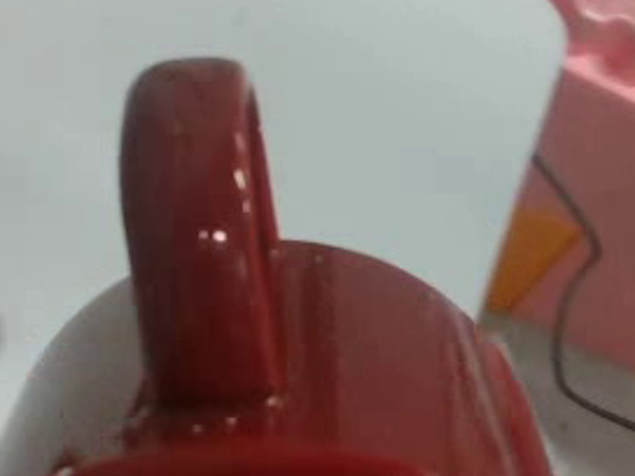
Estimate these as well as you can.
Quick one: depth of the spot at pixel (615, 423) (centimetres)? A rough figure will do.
135

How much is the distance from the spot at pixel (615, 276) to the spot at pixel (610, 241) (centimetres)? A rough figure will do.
5

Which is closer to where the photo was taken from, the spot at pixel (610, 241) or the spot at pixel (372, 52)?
spot at pixel (372, 52)

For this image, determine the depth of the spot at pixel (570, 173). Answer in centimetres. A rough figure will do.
112

